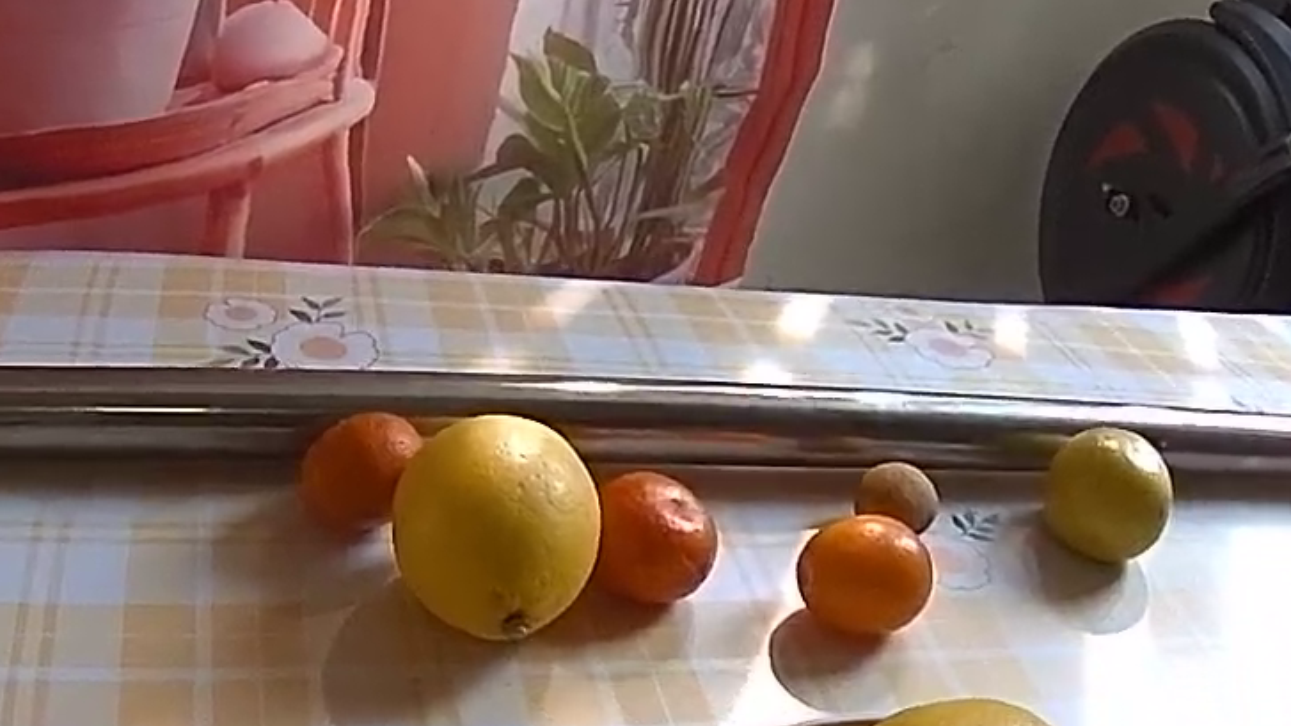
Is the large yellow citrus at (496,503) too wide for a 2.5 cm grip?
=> yes
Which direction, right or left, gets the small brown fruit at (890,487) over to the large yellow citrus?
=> left
